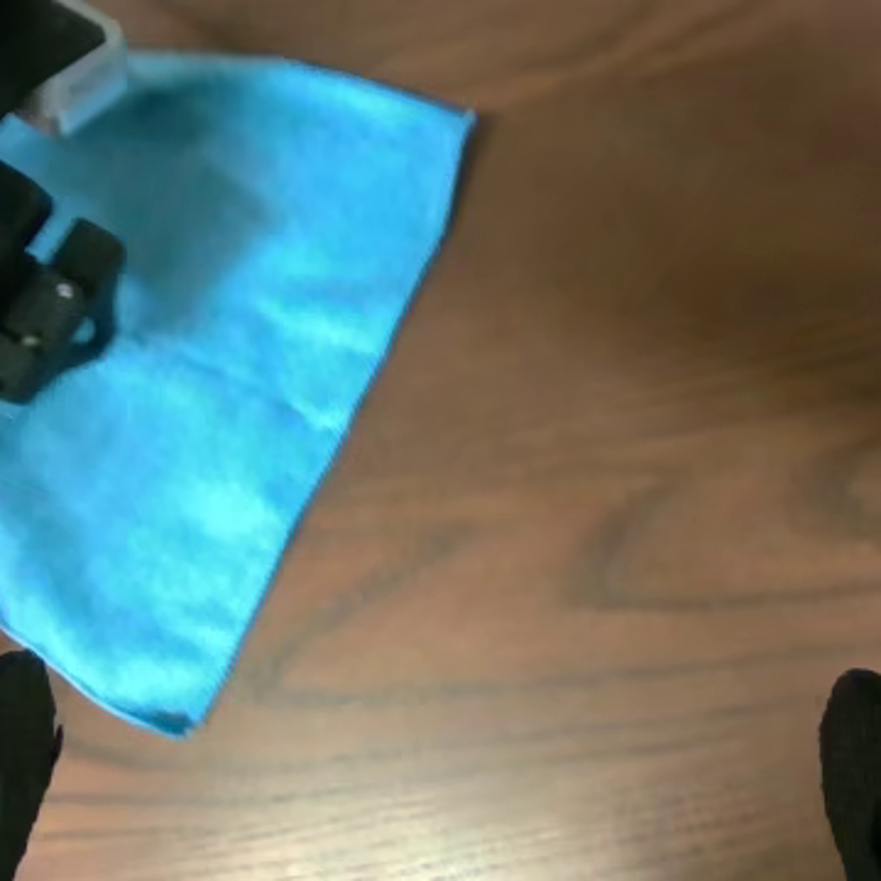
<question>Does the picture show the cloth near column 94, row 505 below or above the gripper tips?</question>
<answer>Above.</answer>
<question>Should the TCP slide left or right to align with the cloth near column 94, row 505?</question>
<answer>Left.</answer>
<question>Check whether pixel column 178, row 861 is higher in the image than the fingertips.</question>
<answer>No.</answer>
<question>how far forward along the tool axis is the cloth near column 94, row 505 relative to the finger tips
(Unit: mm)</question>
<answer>234 millimetres.</answer>
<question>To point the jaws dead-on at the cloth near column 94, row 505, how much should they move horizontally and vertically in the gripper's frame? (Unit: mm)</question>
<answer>152 millimetres left and 102 millimetres down.</answer>
